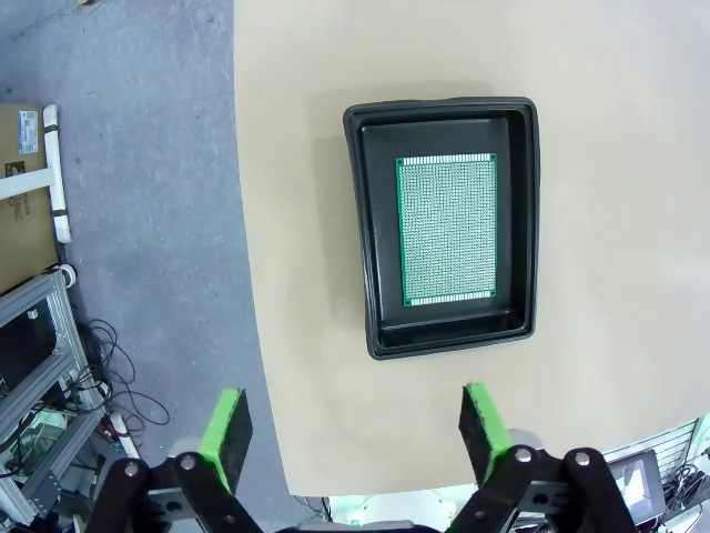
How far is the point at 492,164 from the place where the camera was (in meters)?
0.290

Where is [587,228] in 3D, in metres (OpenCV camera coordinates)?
(0.205, -0.038, 0.311)

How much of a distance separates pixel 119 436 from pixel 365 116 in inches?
71.23

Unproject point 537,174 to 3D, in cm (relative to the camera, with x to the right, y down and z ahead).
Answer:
(13.3, -7.0, 26.5)

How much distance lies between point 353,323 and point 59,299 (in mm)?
1265

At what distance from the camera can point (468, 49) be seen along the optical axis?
26.1 cm

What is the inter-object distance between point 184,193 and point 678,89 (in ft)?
4.016

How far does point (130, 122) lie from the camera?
1065 millimetres

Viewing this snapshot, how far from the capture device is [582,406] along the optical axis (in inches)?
14.94

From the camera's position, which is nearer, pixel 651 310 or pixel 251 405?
pixel 651 310

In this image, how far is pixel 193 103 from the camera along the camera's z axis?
1.059 m

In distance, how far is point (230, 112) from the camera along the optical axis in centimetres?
107.4

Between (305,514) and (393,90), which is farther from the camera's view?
(305,514)

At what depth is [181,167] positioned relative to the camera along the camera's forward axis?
1.121m

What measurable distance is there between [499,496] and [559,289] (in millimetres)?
292

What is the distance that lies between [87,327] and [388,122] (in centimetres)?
150.8

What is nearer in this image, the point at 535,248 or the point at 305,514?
the point at 535,248

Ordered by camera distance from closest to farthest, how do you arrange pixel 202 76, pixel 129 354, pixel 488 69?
pixel 488 69
pixel 202 76
pixel 129 354

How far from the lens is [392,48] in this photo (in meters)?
0.260

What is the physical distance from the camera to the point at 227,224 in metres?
1.187

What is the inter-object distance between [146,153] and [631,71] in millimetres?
1246

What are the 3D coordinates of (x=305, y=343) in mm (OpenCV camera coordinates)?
(-43, 62, 338)

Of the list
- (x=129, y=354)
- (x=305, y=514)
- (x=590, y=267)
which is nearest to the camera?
(x=590, y=267)
